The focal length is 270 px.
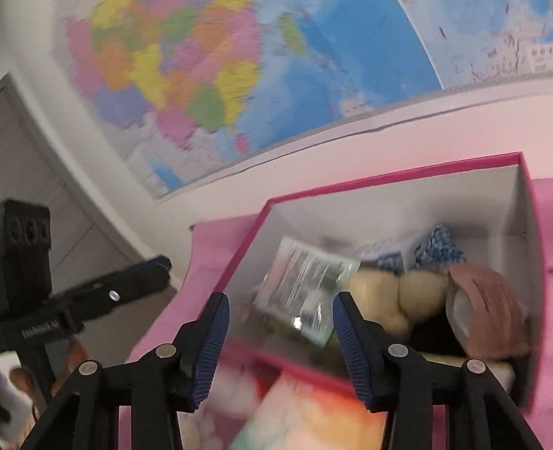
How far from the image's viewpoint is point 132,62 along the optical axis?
360 mm

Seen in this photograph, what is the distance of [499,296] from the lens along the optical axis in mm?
135

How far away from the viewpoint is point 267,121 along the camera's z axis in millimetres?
318

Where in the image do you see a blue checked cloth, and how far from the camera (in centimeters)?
(439, 249), 21.4 centimeters

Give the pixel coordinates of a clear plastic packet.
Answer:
(306,289)

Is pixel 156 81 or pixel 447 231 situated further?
pixel 156 81

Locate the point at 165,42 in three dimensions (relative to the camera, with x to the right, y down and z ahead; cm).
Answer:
(-15.5, -25.2, 29.4)

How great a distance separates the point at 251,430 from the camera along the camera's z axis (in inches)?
6.50

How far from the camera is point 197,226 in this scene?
2.065ft

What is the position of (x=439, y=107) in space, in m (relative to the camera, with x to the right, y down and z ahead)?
(0.142, -0.103, 0.193)

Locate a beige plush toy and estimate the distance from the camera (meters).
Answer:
[395, 294], 0.168 meters

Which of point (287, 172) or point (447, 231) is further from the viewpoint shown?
point (287, 172)

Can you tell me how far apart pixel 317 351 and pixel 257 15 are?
0.313 metres

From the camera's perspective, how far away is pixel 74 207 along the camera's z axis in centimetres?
115.4

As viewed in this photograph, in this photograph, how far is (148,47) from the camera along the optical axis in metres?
0.316

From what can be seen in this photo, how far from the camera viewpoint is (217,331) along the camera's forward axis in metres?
0.096

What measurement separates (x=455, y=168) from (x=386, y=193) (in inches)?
2.85

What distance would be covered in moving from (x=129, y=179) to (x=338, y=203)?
743 millimetres

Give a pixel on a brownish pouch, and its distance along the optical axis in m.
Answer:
[488,307], 0.126 m

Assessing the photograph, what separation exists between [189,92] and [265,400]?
38.6 cm

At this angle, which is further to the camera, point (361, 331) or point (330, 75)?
point (330, 75)
